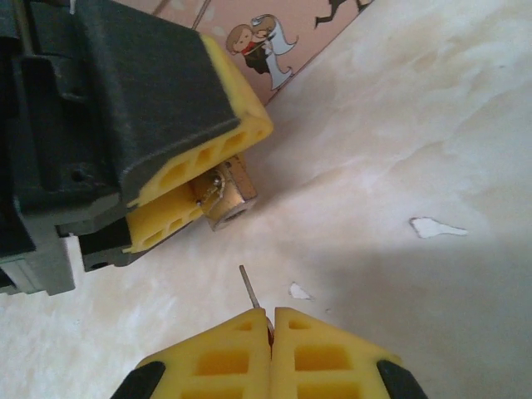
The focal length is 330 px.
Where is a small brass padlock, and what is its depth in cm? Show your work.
Location: (231, 199)
Edges: (200, 207), (250, 178)
Apparent size = sqrt((250 - 200)**2 + (207 - 178)**2) = 58 px
True size ~ 2.3 cm
Depth = focal length * true size / apparent size = 330 * 2.3 / 58 = 13.1 cm
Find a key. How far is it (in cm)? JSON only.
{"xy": [248, 286], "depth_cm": 13.8}
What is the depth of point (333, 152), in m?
0.138
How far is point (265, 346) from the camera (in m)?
0.070
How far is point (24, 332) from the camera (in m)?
0.273
